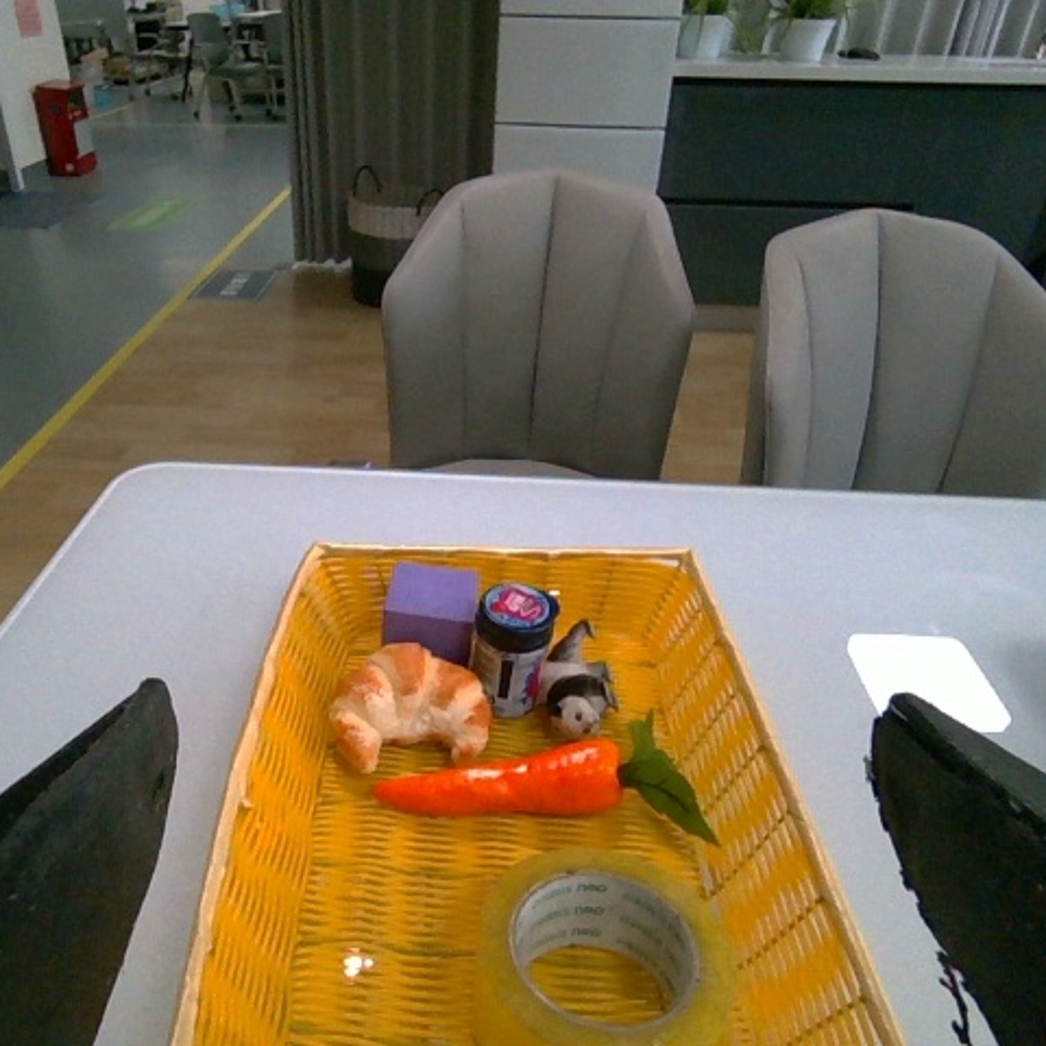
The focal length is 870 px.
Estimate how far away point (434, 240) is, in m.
1.101
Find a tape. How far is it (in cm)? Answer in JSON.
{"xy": [561, 898], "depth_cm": 41.7}
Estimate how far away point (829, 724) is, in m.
0.578
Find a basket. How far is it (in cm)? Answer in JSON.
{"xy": [323, 877], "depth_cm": 46.0}
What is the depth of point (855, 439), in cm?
111.6
